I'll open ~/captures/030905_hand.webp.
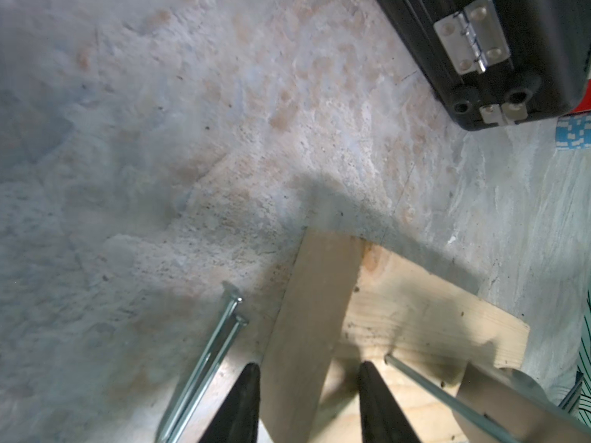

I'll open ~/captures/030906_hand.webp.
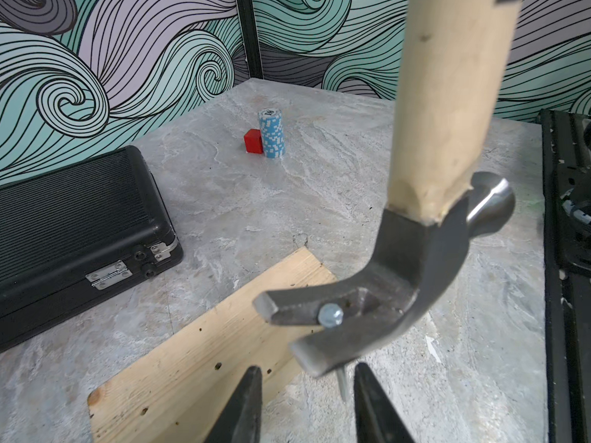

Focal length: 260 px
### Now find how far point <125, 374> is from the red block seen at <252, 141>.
37.6 cm

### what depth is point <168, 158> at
50.9 cm

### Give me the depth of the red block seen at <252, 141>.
48.1 cm

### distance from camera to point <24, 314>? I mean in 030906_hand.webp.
25.5 cm

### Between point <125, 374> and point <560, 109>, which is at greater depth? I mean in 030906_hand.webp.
point <560, 109>

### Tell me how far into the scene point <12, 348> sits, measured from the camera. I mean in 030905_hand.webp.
7.5 cm

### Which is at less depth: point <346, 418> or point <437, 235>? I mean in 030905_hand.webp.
point <346, 418>

